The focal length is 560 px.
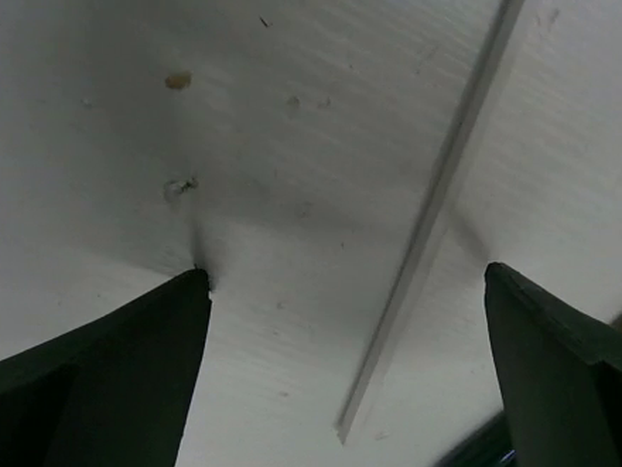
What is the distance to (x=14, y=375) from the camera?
8.4 centimetres

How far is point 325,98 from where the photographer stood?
0.121 meters

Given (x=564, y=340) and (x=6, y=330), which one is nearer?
(x=564, y=340)

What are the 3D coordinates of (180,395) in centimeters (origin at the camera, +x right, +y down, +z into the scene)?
(-2.9, 3.6, 12.9)

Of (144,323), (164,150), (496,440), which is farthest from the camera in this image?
(496,440)

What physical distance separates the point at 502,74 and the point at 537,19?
0.044 ft

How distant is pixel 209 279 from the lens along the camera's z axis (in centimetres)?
15.2

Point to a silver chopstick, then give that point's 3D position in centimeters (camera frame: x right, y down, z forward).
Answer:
[462,145], at (3.6, -2.1, 12.8)

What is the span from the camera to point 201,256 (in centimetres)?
15.1

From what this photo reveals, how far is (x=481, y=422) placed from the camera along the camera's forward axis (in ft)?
0.655

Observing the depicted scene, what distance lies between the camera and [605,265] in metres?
0.151

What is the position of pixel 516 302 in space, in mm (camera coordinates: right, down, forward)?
(43, 14, 113)

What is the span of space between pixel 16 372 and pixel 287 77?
0.073 meters

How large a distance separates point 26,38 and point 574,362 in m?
0.117

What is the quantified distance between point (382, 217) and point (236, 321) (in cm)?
5.6

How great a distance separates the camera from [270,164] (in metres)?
0.132

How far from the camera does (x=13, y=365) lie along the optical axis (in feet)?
0.296

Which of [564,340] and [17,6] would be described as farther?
[17,6]
